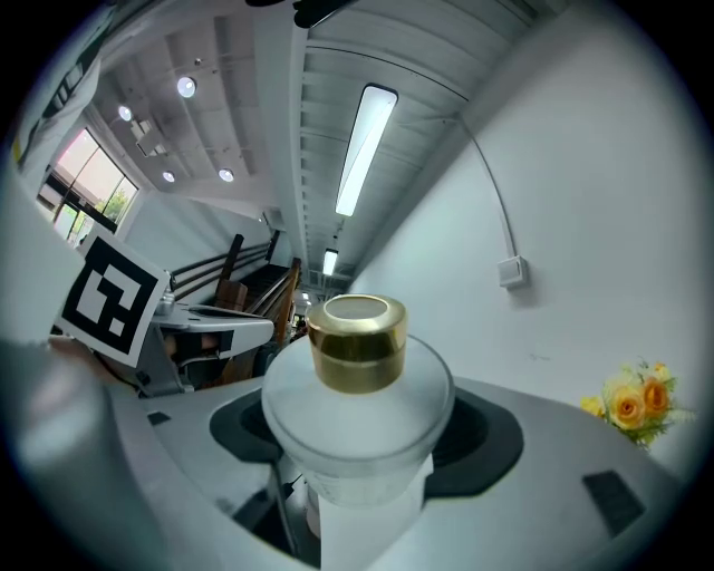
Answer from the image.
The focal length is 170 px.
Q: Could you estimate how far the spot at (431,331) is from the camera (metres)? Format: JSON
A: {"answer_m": 0.87}
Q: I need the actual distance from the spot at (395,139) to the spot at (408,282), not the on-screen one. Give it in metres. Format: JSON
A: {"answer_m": 1.22}
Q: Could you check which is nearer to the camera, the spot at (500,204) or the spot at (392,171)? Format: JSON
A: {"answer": "spot at (500,204)"}
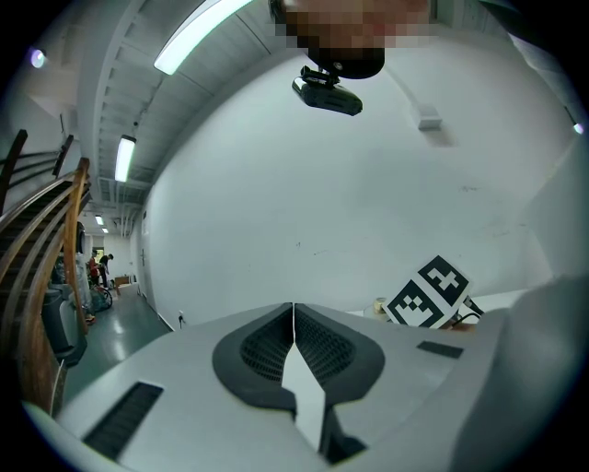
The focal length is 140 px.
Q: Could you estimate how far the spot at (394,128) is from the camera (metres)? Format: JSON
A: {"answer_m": 0.34}
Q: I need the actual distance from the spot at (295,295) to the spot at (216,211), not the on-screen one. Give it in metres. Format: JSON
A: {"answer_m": 0.61}
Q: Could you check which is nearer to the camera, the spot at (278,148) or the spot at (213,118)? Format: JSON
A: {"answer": "spot at (278,148)"}
